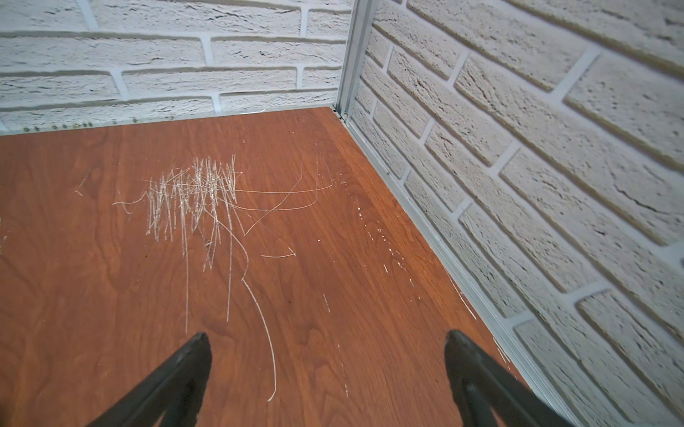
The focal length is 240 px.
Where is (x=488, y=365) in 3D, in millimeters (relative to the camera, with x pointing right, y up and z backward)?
(48, -44, -73)

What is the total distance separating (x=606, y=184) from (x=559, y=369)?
0.206 metres

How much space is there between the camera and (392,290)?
30.2 centimetres

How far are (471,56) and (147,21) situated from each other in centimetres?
46.5

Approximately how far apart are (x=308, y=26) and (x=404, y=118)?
0.248 metres

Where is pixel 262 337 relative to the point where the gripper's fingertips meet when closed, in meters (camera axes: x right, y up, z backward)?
(-0.073, -0.071, -0.152)

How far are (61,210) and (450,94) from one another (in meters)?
0.532

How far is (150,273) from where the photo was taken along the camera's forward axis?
269mm

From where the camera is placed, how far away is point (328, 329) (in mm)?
262

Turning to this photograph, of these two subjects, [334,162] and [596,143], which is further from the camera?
[334,162]

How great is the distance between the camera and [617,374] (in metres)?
0.238

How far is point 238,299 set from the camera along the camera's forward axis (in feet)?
0.873

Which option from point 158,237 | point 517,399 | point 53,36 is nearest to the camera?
point 517,399

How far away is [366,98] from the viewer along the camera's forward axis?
0.526 metres

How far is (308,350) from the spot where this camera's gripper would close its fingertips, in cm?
17.5

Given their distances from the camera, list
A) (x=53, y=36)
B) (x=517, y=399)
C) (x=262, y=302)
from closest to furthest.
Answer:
(x=517, y=399) → (x=262, y=302) → (x=53, y=36)

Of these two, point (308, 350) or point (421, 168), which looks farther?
point (421, 168)

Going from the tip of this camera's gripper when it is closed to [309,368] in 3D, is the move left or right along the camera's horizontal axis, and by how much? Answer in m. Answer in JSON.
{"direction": "left", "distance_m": 0.023}

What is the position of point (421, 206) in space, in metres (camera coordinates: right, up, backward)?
(0.160, 0.006, -0.430)

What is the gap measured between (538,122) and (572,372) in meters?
0.263

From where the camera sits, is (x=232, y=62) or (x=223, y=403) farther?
(x=232, y=62)

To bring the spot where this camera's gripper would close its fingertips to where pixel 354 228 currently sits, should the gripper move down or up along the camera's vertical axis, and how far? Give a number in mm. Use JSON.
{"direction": "up", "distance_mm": 26}

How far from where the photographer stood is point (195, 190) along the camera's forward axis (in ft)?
1.148

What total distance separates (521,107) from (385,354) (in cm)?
29.4

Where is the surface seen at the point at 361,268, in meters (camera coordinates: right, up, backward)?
(0.039, -0.070, -0.315)

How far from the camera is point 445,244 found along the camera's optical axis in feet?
1.276

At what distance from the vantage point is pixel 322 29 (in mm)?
471
